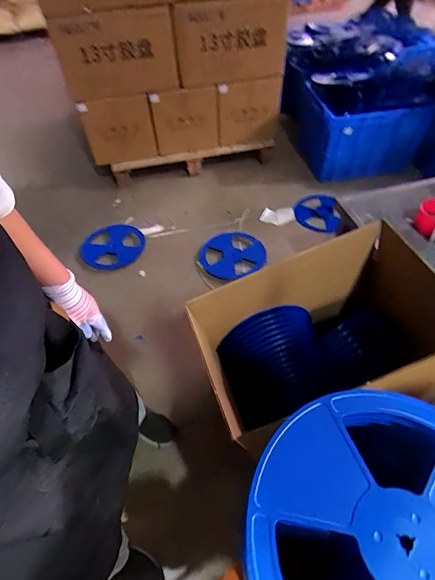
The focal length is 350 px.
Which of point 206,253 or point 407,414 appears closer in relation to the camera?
point 407,414

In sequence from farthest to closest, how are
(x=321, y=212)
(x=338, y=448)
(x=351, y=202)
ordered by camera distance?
(x=321, y=212), (x=351, y=202), (x=338, y=448)

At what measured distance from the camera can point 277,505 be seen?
380mm

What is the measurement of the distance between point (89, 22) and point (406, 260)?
1.685 meters

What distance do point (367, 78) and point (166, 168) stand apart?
125.5cm

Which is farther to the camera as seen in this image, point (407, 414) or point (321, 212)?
point (321, 212)

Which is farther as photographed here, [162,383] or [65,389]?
[162,383]

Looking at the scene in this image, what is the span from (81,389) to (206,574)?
2.667ft

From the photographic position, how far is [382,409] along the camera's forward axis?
45.0cm

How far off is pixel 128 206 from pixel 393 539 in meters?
1.861

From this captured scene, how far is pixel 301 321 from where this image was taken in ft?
3.437

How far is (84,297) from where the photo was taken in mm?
580

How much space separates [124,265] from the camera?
5.500ft

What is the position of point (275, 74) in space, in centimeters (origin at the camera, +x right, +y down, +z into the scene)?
(33.6, -123.9, 199.0)

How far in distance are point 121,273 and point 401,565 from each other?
1.365 meters

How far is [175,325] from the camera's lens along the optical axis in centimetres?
143.0

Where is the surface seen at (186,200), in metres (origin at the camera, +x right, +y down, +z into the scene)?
(-0.175, -0.498, 1.937)

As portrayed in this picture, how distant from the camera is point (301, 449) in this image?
1.376 ft

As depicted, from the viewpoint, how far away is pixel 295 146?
2.361 m

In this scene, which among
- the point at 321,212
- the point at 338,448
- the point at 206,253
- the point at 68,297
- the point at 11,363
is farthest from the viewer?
the point at 321,212

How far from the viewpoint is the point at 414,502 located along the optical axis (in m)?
0.382

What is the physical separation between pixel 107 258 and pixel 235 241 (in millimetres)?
646

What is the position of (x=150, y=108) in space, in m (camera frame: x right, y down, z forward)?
(-0.363, -0.981, 1.872)
